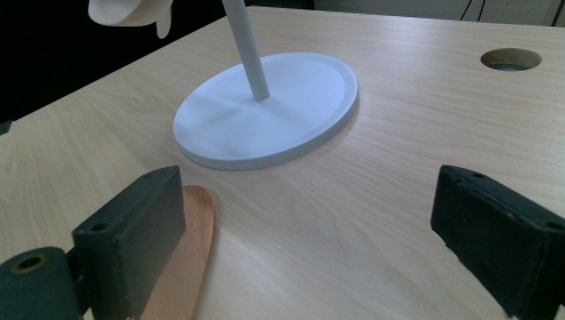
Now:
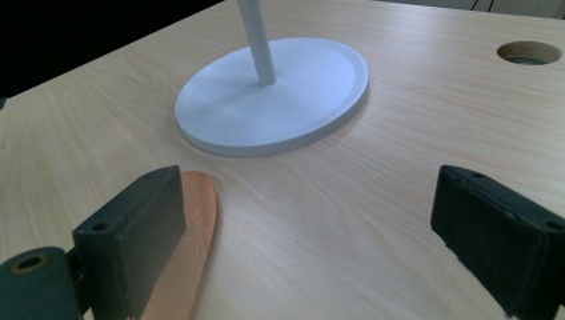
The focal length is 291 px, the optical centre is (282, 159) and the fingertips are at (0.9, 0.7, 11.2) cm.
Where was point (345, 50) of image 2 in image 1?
[335, 62]
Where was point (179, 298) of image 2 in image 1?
[178, 309]
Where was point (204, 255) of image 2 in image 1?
[202, 266]
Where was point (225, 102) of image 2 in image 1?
[222, 117]
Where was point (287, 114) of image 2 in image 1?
[280, 126]
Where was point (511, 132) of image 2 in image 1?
[495, 137]
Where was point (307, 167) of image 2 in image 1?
[300, 177]
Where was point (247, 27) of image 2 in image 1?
[238, 45]
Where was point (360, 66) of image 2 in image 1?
[350, 77]
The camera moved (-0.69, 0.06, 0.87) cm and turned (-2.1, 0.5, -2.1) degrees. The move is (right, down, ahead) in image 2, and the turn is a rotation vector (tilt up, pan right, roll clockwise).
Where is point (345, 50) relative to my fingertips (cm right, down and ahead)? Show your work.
Same point in image 1: (335, 62)
Lens distortion: small
Without the rotation = (335, 62) rotated by (2.1, -0.5, 2.1) degrees = (337, 52)
Parallax in x = 337 − 345 = -8 px, too small to triangulate
Depth by eye ≈ 32.7 cm
Right of the camera ≈ 7.2 cm
Down from the camera ≈ -12.4 cm
From the fingertips = (right, down, depth) − fingertips = (7.2, -12.4, 32.7) − (0.9, 0.7, 11.2) = (6.3, -13.1, 21.5) cm
Between the fingers? no
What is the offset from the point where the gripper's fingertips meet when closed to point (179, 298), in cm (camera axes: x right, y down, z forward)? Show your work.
Same point in image 1: (178, 309)
Lens distortion: small
Without the rotation = (178, 309) rotated by (2.1, -0.5, 2.1) degrees = (172, 292)
Parallax in x = 172 − 179 = -7 px, too small to triangulate
Depth by eye ≈ 16.5 cm
Right of the camera = (x − centre x) × depth ÷ focal length = (179 − 282) × 16.5 ÷ 291 = -5.8 cm
Down from the camera = (y − centre y) × depth ÷ focal length = (298 − 159) × 16.5 ÷ 291 = 7.9 cm
From the fingertips = (right, down, depth) − fingertips = (-5.8, 7.9, 16.5) − (0.9, 0.7, 11.2) = (-6.7, 7.2, 5.3) cm
Between the fingers? no
